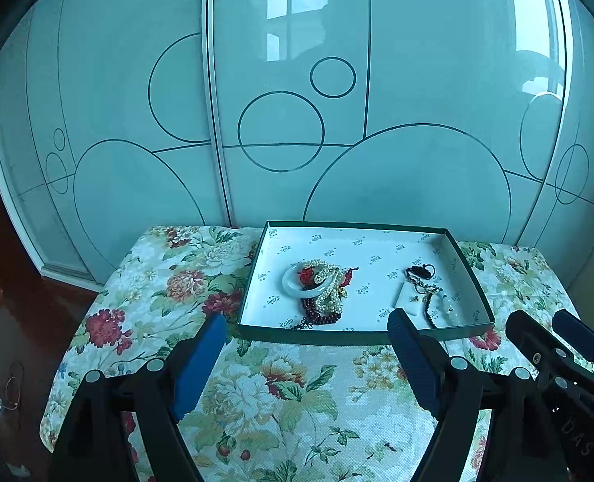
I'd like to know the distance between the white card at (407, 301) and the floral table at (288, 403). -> 207 mm
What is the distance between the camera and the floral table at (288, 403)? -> 215 mm
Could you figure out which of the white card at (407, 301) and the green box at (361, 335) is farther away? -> The white card
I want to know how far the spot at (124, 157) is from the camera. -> 433 mm
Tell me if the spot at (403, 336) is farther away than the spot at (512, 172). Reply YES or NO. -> NO
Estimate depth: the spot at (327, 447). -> 173 mm
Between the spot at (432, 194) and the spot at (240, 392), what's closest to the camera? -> The spot at (240, 392)
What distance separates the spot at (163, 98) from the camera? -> 354 mm
